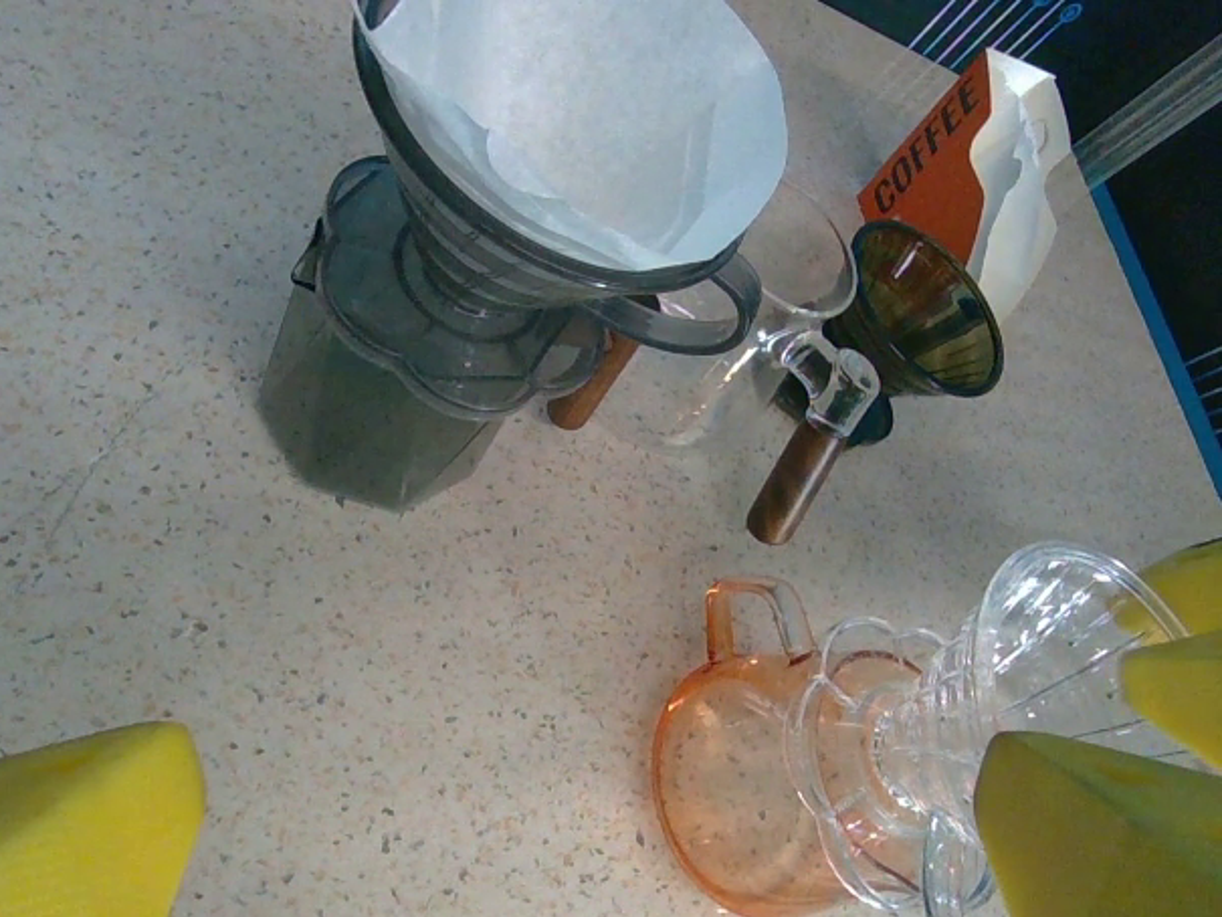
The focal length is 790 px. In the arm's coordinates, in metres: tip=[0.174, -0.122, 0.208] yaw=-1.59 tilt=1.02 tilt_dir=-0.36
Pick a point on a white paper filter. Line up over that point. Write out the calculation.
White paper filter: pixel (619, 130)
Spot straight below the gripper: (287, 829)
Error right in the picture ~ 0.027 m
Error up in the picture ~ 0.163 m
Picture right, in the arm's axes = (cos(yaw), sin(yaw)) = (cos(-1.59), sin(-1.59)) = (-0.019, -1.000)
Picture up, in the arm's axes = (-sin(yaw), cos(yaw)) = (1.000, -0.019)
Move = error right * picture right + error up * picture up = 0.027 * (-0.019, -1.000) + 0.163 * (1.000, -0.019) = (0.162, -0.030) m
New position = tip + move = (0.174, -0.122) + (0.162, -0.030) = (0.336, -0.152) m
Distance to move = sqrt(0.162**2 + (-0.030)**2) = 0.165 m
Lined up before moving (within 0.02 m)? 0.165 >= 0.02, so no
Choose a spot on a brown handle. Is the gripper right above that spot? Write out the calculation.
Brown handle: pixel (810, 453)
Spot straight below the gripper: (287, 829)
Error right in the picture ~ 0.170 m
Error up in the picture ~ 0.145 m
Picture right, in the arm's axes = (cos(yaw), sin(yaw)) = (cos(-1.59), sin(-1.59)) = (-0.019, -1.000)
Picture up, in the arm's axes = (-sin(yaw), cos(yaw)) = (1.000, -0.019)
Move = error right * picture right + error up * picture up = 0.170 * (-0.019, -1.000) + 0.145 * (1.000, -0.019) = (0.142, -0.173) m
New position = tip + move = (0.174, -0.122) + (0.142, -0.173) = (0.316, -0.295) m
Distance to move = sqrt(0.142**2 + (-0.173)**2) = 0.224 m
Lined up (within 0.02 m)? 0.224 >= 0.02, so no
